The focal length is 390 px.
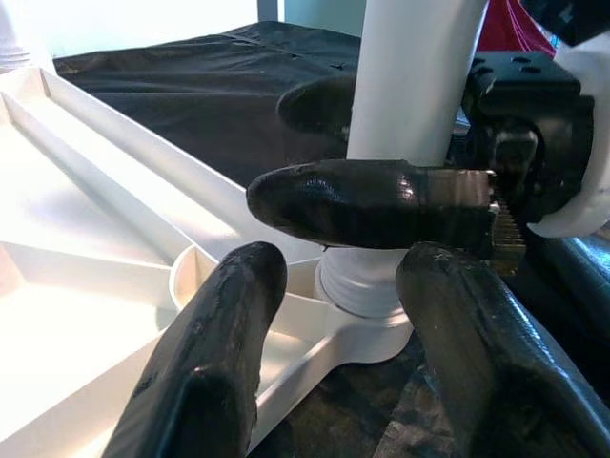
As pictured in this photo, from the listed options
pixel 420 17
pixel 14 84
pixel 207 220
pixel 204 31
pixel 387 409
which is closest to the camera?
pixel 420 17

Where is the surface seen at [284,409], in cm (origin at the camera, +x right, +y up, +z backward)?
(-1.0, -6.8, -14.3)

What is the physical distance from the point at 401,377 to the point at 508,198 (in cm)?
8.8

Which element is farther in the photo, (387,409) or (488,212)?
(387,409)

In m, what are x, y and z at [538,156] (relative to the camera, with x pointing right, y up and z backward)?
(0.066, 0.020, -0.111)

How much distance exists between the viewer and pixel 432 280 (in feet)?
0.266

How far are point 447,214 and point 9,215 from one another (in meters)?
0.290

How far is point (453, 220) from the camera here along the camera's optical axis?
4.15 inches

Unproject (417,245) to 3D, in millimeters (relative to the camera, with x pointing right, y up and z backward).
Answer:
(27, -5, -99)

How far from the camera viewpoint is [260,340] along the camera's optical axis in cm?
7.8

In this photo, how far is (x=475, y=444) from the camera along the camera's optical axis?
0.065 m

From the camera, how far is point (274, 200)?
0.111m

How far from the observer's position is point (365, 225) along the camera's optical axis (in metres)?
0.106

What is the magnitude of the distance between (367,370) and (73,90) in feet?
1.266

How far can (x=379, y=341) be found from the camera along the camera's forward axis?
0.155 m

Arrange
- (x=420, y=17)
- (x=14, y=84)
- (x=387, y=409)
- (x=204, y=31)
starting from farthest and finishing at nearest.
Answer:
(x=204, y=31) > (x=14, y=84) > (x=387, y=409) > (x=420, y=17)

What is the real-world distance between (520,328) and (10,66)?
2.200ft

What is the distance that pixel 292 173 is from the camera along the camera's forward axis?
11.0cm

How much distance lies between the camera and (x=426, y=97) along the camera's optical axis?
0.365 ft

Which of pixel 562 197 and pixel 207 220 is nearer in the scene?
pixel 562 197

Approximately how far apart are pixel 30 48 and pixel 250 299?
2.110 feet

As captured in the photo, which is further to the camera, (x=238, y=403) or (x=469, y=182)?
(x=469, y=182)

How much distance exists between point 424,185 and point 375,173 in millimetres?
14
